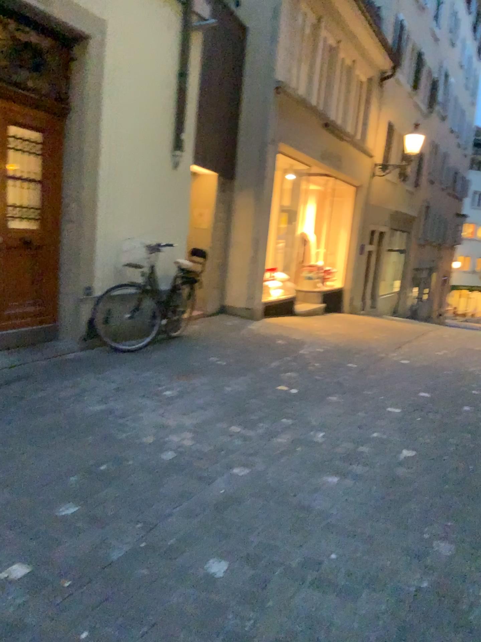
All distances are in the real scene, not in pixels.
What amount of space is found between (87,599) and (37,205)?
3865 millimetres

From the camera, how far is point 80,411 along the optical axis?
3.58 m

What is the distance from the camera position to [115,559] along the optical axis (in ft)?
6.90

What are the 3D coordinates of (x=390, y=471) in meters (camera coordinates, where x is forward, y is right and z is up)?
(3.11, 0.88, -0.92)

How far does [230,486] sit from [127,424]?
993mm

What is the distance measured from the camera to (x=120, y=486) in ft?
8.69

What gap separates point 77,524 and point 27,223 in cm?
325

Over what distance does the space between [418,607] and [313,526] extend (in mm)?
592

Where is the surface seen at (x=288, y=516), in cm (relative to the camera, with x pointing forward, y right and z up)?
(251, 23, -95)

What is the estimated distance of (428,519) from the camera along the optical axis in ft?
8.48

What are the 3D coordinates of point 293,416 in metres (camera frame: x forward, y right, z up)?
(3.98, 0.40, -0.76)

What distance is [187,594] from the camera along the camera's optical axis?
76.1 inches

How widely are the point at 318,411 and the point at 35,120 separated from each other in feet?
11.6

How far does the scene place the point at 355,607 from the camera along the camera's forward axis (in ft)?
6.29

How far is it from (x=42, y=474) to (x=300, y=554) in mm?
1343

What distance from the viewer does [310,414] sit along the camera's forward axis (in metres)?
4.07

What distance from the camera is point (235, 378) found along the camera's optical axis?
4.85 metres

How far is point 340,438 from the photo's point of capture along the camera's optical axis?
358 cm
